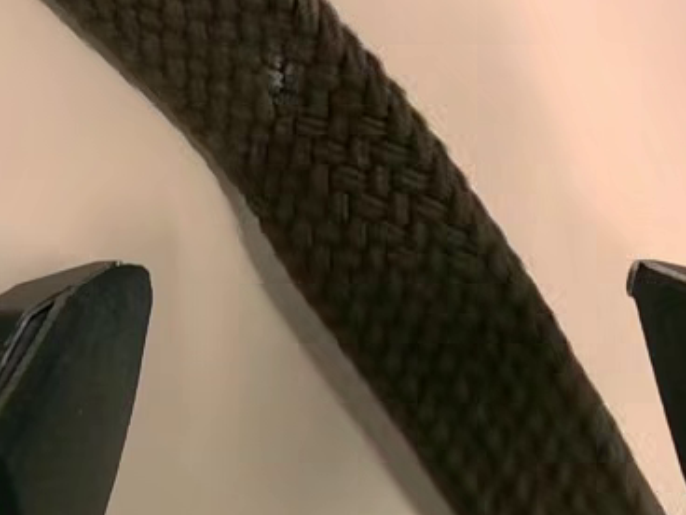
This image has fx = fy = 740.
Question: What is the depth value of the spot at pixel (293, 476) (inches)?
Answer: about 4.5in

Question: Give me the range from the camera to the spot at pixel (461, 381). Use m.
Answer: about 0.110m

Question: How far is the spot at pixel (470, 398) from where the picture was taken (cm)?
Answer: about 11.0cm

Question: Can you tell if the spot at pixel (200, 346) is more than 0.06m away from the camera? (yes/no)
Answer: yes

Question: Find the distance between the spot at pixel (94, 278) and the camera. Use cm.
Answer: about 8.2cm

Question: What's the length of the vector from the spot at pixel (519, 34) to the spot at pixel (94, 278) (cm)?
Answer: about 8.9cm

